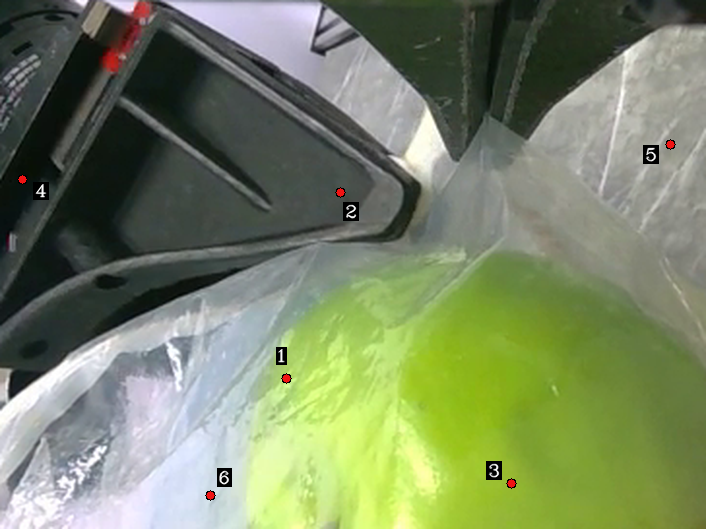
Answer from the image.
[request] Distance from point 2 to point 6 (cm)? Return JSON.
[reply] {"answer_cm": 6.4}
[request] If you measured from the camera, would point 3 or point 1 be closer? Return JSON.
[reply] {"answer": "point 3"}
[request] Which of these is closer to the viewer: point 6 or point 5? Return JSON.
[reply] {"answer": "point 6"}
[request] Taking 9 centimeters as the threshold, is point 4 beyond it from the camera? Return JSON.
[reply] {"answer": true}
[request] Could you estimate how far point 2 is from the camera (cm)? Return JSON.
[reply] {"answer_cm": 16.1}
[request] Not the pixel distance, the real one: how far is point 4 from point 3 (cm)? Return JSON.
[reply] {"answer_cm": 15.8}
